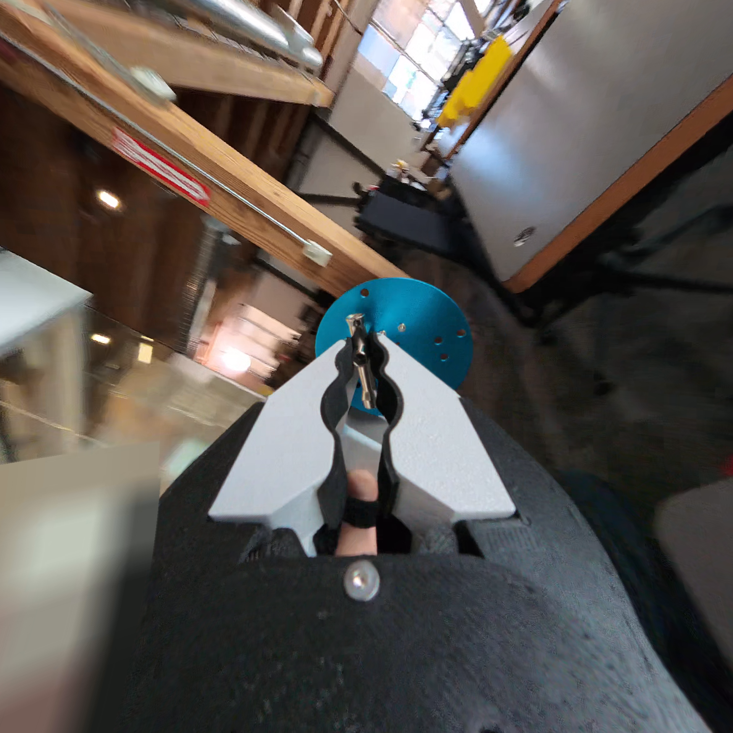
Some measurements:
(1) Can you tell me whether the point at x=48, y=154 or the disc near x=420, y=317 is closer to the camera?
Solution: the disc near x=420, y=317
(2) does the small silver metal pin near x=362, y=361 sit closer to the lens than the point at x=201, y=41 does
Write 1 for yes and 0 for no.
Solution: 1
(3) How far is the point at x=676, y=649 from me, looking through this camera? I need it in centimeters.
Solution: 34.6 centimeters
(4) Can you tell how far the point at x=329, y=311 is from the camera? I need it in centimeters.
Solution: 15.0 centimeters
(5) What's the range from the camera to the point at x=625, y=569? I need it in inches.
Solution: 15.2 inches
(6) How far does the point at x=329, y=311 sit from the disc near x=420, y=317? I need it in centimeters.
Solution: 4.4 centimeters
